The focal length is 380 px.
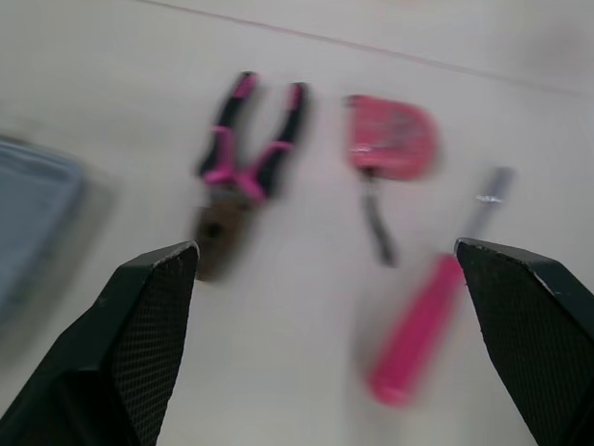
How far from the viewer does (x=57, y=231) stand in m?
0.196

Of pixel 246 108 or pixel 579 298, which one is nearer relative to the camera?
pixel 579 298

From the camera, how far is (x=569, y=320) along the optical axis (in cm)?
6.2

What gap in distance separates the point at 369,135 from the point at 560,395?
0.645 ft

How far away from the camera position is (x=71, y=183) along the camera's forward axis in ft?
0.674

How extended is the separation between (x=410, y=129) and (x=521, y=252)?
175mm

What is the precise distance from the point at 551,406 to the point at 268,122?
0.230 metres

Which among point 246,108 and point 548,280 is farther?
point 246,108

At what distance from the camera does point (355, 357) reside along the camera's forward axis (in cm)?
19.2

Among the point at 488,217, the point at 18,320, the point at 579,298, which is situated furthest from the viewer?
the point at 488,217

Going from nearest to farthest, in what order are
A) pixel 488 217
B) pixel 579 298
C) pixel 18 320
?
1. pixel 579 298
2. pixel 18 320
3. pixel 488 217

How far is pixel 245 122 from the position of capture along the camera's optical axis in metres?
0.256

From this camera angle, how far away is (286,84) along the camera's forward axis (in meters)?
0.270

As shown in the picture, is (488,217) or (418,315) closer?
(418,315)

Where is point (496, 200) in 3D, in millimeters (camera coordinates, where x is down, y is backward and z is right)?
(-15, -247, 131)

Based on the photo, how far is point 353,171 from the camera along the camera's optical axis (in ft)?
0.815

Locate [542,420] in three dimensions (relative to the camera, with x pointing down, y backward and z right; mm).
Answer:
(36, -68, 45)

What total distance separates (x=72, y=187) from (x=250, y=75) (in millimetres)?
137

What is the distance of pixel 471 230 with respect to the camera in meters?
0.233

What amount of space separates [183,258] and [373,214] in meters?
0.162

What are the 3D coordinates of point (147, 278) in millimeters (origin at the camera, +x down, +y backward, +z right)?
(10, -70, -28)

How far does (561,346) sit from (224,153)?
19.6 cm

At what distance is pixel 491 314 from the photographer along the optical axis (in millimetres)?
86
